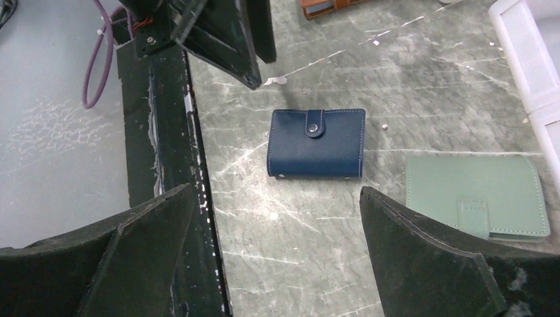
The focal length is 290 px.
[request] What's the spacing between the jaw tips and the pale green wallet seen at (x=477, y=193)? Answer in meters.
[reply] 0.20
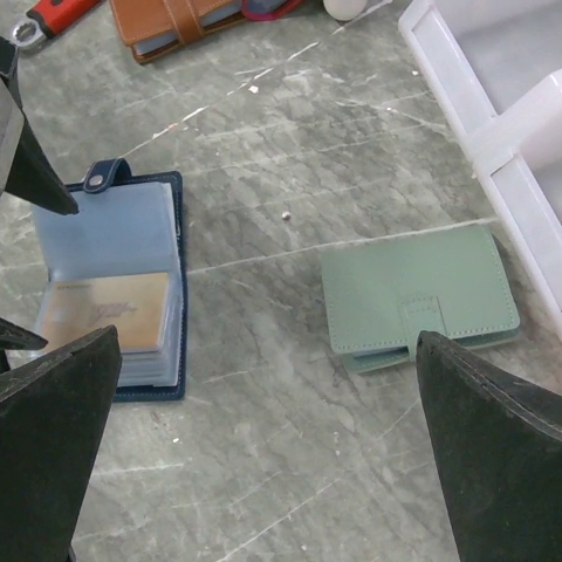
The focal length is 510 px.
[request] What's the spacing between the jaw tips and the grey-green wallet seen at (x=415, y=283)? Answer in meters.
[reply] 0.17
